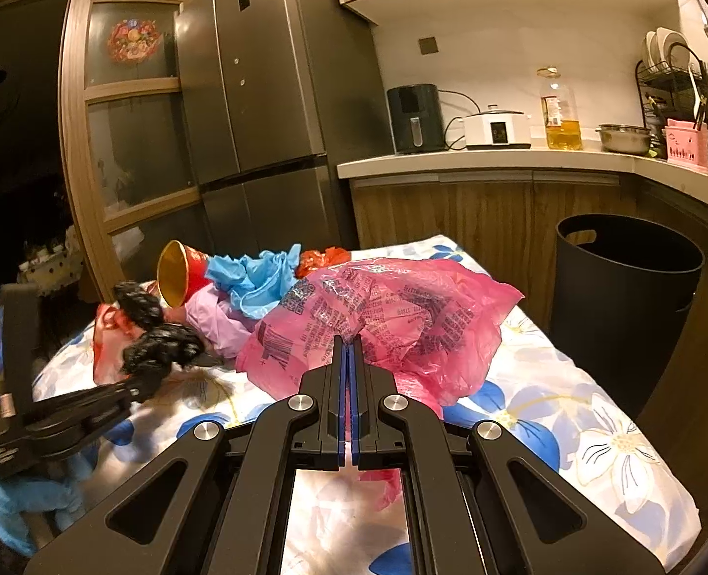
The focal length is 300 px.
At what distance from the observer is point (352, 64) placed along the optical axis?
3.264 ft

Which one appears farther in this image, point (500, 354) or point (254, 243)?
point (254, 243)

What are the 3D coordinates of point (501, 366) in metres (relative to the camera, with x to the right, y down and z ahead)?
(0.128, 0.070, 0.233)

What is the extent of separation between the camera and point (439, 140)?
1.092 meters

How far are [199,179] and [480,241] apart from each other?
4.020 ft

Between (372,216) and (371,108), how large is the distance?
567 millimetres

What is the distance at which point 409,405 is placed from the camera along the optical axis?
80 mm

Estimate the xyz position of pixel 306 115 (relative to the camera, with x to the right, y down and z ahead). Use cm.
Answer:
(-14.6, -53.9, 82.3)

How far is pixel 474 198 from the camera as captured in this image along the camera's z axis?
2.714 feet

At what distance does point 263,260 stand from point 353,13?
140.3 centimetres

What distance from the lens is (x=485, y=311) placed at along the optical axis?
12.5cm

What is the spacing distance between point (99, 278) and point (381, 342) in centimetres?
130.8

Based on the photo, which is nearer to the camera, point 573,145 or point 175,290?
point 175,290

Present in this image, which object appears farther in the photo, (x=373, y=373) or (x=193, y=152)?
(x=193, y=152)

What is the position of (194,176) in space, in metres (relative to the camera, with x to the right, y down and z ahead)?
(-0.795, -0.547, 1.270)

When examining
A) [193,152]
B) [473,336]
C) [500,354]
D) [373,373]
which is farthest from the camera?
[193,152]

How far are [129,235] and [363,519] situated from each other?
4.581 feet

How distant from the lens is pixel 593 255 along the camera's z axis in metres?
0.224

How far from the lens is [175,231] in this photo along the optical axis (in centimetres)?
127.7

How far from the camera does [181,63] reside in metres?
0.939

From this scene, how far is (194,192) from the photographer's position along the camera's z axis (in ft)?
4.173

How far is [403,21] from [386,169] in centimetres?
95.1

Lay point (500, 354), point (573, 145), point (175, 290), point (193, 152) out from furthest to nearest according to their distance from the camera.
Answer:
point (193, 152)
point (573, 145)
point (175, 290)
point (500, 354)
